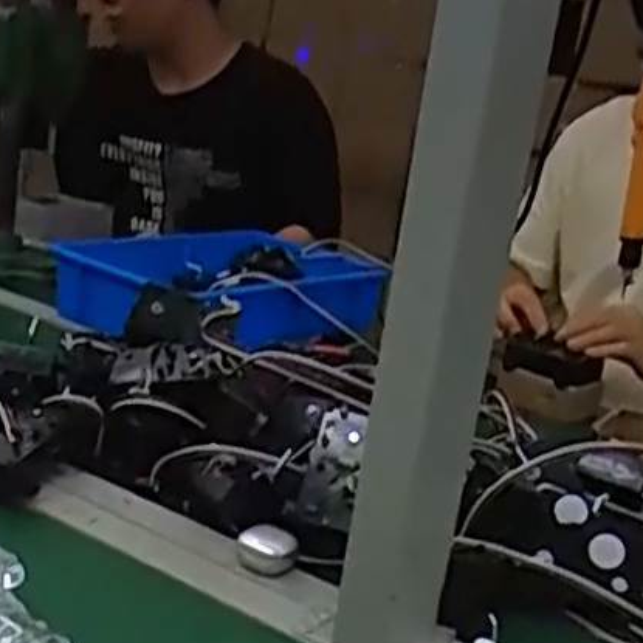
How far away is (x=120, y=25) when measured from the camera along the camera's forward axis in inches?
60.74

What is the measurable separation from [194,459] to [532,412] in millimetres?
489

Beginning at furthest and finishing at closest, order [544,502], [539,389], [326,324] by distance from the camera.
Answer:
[326,324]
[539,389]
[544,502]

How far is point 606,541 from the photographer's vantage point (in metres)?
0.825

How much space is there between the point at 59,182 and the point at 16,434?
2.903 ft

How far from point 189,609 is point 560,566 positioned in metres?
0.292

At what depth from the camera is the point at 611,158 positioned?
4.888ft

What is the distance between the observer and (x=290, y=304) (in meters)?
1.327

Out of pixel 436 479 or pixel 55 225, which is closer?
pixel 436 479

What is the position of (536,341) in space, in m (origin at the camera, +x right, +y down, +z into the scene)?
(0.253, 0.025, 1.292)

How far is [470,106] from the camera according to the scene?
1.970 ft

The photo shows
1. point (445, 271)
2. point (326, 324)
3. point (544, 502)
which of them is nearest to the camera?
point (445, 271)

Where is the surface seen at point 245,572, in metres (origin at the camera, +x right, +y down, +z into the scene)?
(-0.057, 0.191, 0.807)

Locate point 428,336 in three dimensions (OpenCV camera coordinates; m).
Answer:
(0.064, 0.010, 0.652)

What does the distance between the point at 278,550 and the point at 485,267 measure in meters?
0.287

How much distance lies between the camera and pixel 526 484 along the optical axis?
0.866 metres

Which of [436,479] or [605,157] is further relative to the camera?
[605,157]

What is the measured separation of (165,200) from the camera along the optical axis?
1.734 metres

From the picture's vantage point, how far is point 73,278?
4.400 feet

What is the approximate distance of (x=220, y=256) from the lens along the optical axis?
151.1 cm

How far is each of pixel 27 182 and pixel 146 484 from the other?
829 millimetres

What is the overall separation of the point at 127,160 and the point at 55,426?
2.910 ft

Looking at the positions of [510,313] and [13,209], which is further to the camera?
[13,209]
